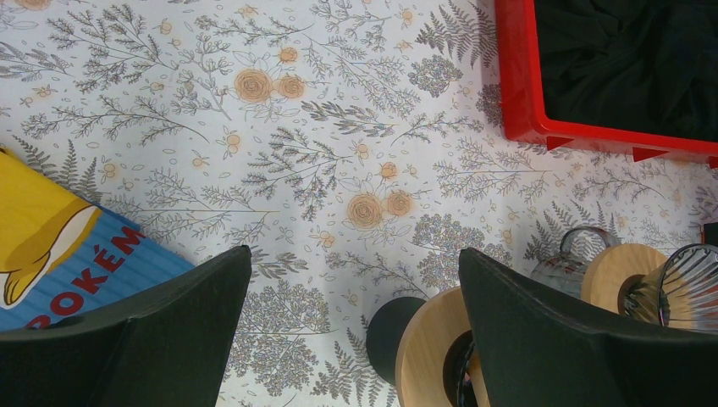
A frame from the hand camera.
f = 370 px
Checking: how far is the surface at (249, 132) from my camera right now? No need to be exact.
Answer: Looks like 38 centimetres.
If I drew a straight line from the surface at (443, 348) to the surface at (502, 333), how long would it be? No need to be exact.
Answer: Best guess: 15 centimetres.
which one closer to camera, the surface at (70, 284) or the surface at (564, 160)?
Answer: That's the surface at (70, 284).
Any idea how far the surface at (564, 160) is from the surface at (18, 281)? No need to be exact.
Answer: Looks like 59 centimetres.
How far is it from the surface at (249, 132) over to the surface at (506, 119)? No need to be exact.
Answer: Approximately 31 centimetres.
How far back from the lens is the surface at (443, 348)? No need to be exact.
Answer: It's roughly 24 centimetres from the lens.
